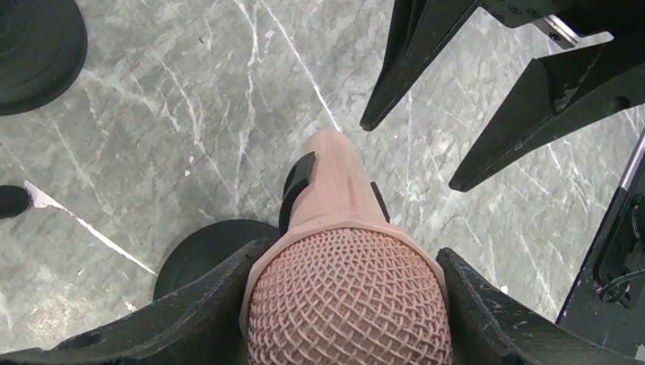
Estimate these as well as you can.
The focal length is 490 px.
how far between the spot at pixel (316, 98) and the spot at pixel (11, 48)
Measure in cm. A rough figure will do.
About 21 centimeters.

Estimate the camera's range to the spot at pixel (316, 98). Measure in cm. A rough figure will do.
About 41 centimeters.

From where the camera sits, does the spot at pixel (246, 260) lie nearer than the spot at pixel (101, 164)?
Yes.

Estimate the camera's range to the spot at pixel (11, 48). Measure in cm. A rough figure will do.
About 32 centimeters.

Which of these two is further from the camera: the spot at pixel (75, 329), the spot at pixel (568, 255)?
The spot at pixel (568, 255).

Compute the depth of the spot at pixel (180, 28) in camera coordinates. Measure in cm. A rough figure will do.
About 38 centimeters.

